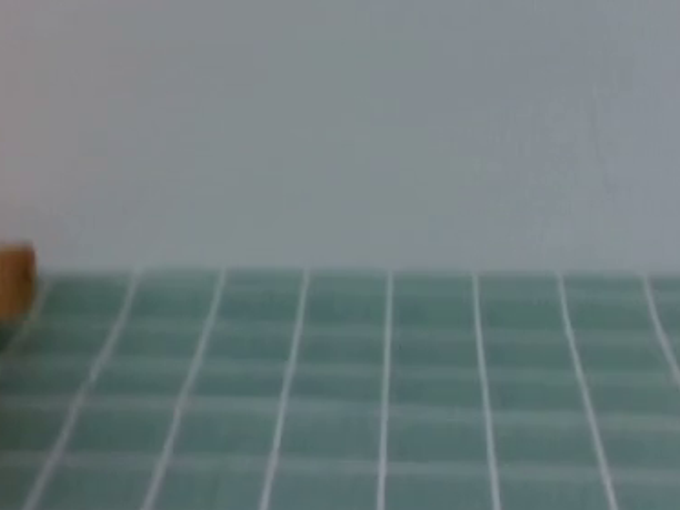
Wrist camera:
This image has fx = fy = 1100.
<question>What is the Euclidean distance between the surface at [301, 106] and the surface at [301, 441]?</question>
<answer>7.4 in</answer>
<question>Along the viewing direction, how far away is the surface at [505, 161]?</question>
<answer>23.6 in</answer>
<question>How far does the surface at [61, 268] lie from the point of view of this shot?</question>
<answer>25.3 in</answer>
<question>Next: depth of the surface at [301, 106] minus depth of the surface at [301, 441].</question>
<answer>3.6 in</answer>
